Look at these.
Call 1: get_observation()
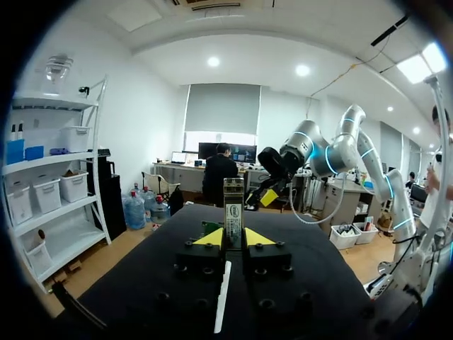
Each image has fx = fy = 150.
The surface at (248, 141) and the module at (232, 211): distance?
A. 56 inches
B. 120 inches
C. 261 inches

B. 120 inches

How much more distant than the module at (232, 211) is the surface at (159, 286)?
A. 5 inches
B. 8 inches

A. 5 inches

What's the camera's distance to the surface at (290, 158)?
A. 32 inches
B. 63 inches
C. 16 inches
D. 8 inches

C. 16 inches

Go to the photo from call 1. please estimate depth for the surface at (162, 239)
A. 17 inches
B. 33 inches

A. 17 inches

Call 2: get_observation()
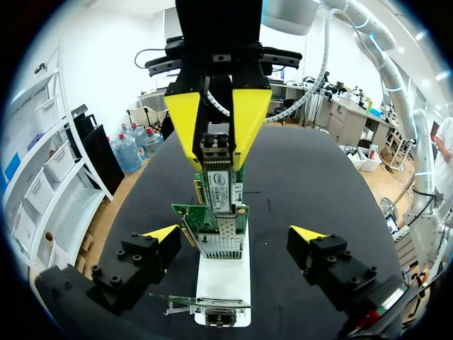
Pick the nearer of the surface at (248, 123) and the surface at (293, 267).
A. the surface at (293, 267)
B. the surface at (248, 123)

B. the surface at (248, 123)

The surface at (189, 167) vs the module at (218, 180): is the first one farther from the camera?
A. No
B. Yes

B. Yes

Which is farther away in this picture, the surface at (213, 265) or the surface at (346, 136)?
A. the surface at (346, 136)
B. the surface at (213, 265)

A. the surface at (346, 136)

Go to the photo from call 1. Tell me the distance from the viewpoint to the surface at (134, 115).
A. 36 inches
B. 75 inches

B. 75 inches

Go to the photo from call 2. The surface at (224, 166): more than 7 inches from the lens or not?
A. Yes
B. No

B. No

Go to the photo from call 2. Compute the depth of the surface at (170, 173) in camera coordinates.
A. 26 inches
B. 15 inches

B. 15 inches

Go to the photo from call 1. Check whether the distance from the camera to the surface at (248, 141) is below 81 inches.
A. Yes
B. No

B. No

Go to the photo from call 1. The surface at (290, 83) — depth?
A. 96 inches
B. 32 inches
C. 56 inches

A. 96 inches

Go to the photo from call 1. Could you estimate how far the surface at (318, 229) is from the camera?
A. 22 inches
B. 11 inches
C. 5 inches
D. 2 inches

A. 22 inches

